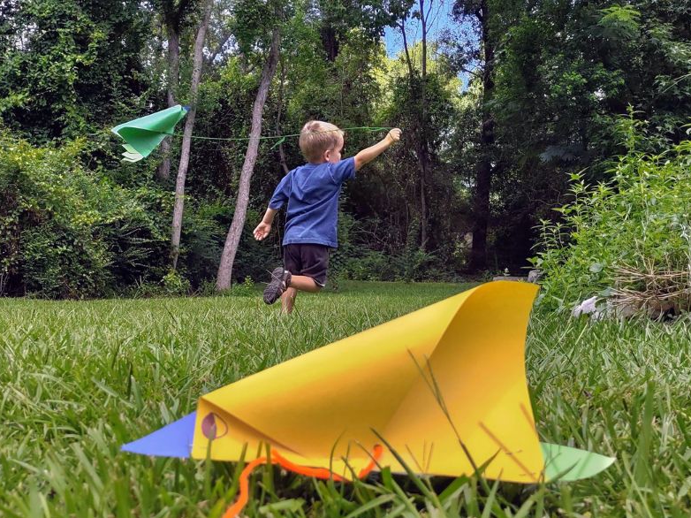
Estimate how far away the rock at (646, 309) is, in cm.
323.0
